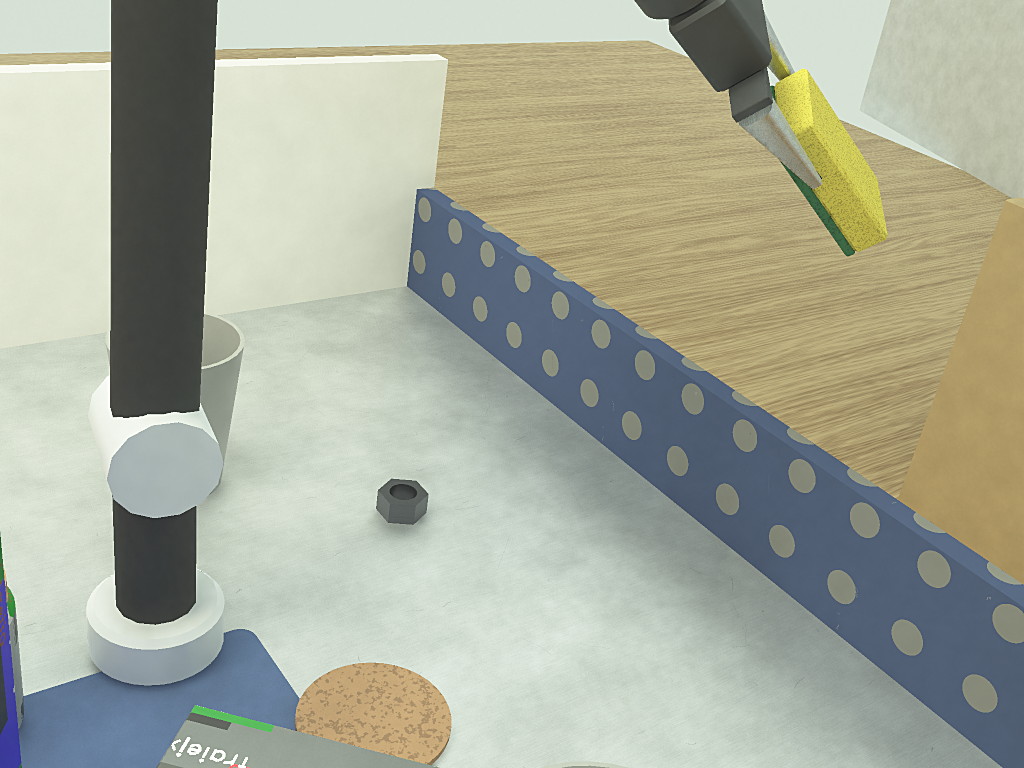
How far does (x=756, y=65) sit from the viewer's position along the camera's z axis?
0.65 m

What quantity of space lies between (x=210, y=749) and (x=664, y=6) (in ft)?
1.43

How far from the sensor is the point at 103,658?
2.181 feet

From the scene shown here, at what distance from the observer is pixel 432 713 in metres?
0.68

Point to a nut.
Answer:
(402, 501)

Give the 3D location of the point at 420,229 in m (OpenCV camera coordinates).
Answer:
(-0.091, -0.153, 1.154)

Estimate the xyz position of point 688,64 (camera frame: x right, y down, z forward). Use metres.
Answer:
(0.917, -1.659, 6.057)

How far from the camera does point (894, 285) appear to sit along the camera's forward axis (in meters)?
3.71

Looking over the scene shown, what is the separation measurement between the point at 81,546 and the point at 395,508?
0.694 ft

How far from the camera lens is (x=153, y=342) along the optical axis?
0.58m

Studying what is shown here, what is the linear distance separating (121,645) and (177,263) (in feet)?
0.76

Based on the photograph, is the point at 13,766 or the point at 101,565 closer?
the point at 13,766

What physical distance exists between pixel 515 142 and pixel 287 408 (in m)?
3.65

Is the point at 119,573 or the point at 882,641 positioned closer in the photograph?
the point at 119,573

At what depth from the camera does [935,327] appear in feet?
11.36

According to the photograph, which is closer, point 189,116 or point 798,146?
point 189,116

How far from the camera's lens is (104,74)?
920mm

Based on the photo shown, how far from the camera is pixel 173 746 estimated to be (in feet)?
1.38
